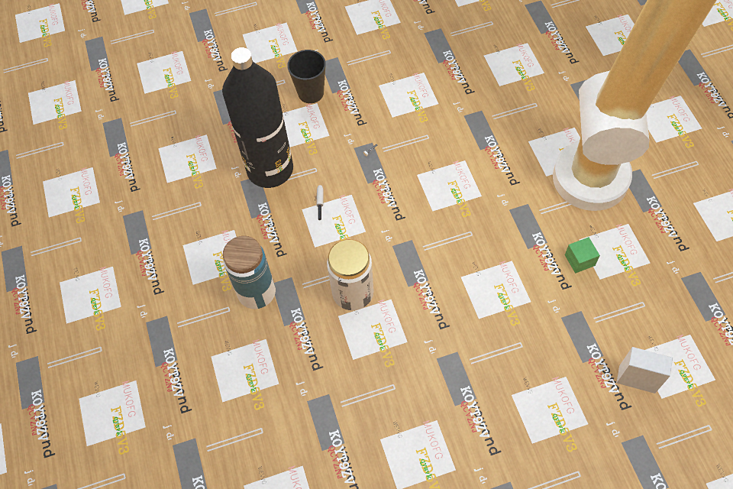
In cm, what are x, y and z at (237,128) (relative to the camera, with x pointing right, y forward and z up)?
(-21.3, 136.5, 19.2)

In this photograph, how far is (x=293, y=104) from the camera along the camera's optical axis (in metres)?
1.60

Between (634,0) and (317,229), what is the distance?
32.53 inches

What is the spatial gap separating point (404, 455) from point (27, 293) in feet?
2.32

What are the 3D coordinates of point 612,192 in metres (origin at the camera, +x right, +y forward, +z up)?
(0.430, 1.438, 0.091)

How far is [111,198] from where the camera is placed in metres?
1.51

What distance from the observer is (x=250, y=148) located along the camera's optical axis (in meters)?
1.40

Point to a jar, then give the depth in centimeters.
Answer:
[350,274], 127.3 centimeters

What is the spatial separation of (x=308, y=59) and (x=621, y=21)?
0.64 metres

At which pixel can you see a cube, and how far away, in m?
(582,254), 1.379 m

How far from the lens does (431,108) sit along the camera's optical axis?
5.187ft

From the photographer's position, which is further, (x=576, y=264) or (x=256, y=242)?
(x=576, y=264)

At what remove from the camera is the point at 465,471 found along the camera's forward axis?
4.123ft

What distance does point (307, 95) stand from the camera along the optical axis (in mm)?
1572

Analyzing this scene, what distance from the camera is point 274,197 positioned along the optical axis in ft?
4.92

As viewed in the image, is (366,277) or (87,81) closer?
(366,277)

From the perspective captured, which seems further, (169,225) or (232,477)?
(169,225)

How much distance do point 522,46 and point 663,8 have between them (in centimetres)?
57.7

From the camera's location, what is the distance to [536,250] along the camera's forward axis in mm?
1430
